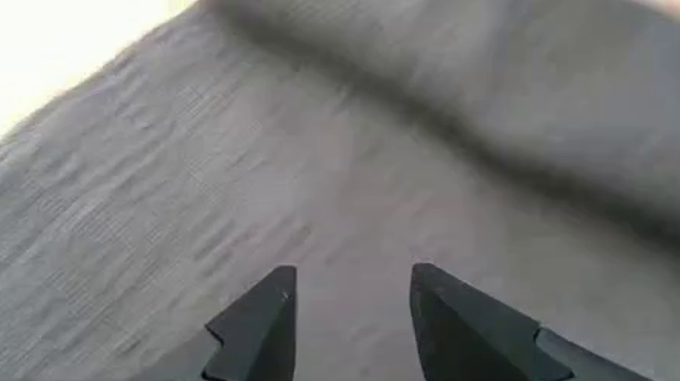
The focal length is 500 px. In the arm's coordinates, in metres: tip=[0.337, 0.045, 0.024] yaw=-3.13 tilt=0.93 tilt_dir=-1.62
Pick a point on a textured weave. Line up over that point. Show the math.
Textured weave: pixel (227, 161)
Spot straight below the gripper: (342, 339)
Error right in the picture ~ -0.037 m
Error up in the picture ~ 0.059 m
Picture right, in the arm's axes = (cos(yaw), sin(yaw)) = (cos(-3.13), sin(-3.13)) = (-1.000, -0.012)
Picture up, in the arm's axes = (-sin(yaw), cos(yaw)) = (0.012, -1.000)
Move = error right * picture right + error up * picture up = -0.037 * (-1.000, -0.012) + 0.059 * (0.012, -1.000) = (0.038, -0.059) m
Goal = tip + move = (0.337, 0.045) + (0.038, -0.059) = (0.375, -0.014) m
Distance to move = sqrt(0.038**2 + (-0.059)**2) = 0.070 m
Lined up to begin with (within 0.02 m)? 0.070 >= 0.02, so no
